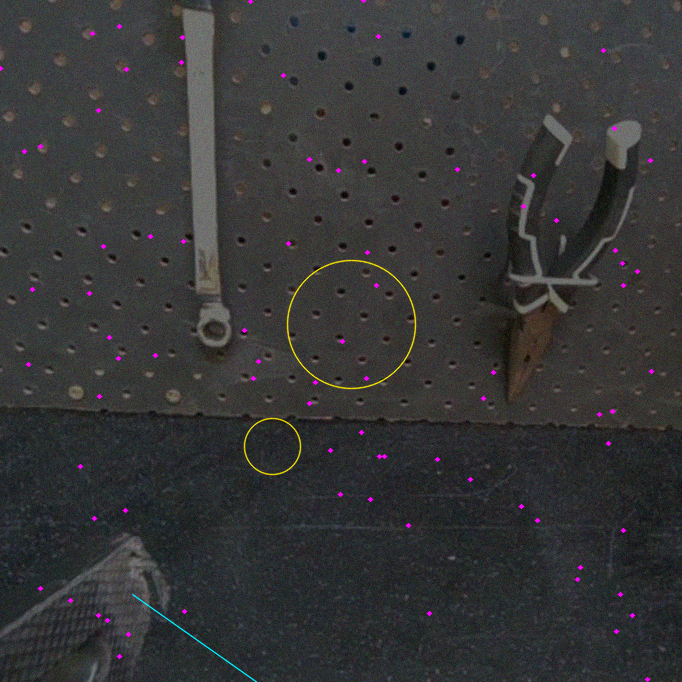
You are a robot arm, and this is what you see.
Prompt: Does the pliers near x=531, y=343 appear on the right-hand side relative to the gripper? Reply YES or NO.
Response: YES

